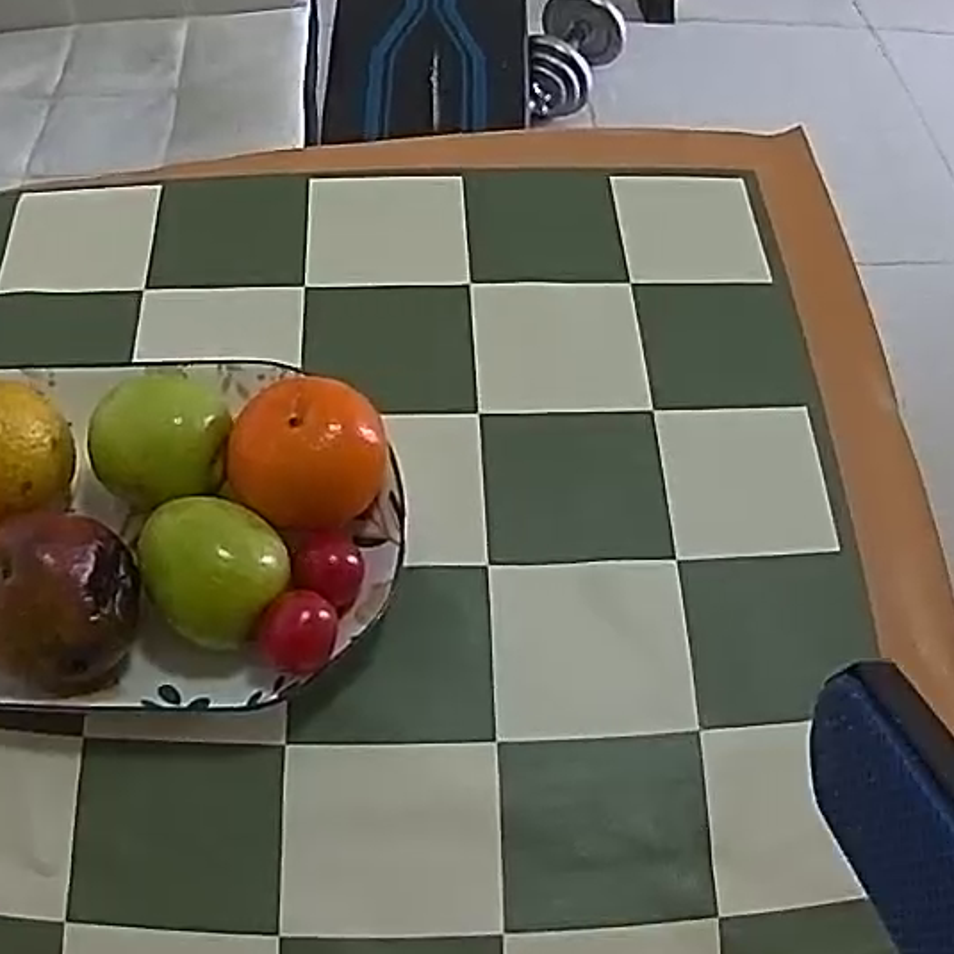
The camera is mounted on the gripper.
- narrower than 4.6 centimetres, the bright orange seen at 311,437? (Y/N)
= N.
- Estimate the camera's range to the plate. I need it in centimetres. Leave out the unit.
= 39.8
